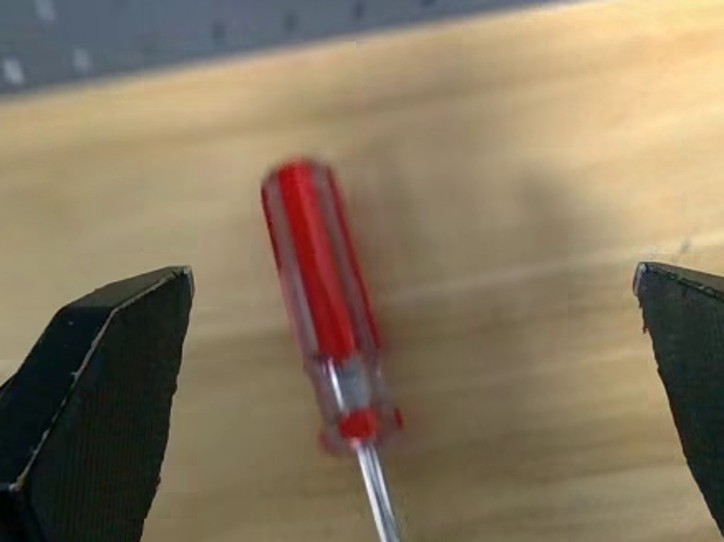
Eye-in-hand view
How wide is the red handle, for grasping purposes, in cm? 2.2cm
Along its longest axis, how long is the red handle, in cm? I'd put the red handle at 8.0cm.
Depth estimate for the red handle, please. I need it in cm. I'd estimate 17.4cm.
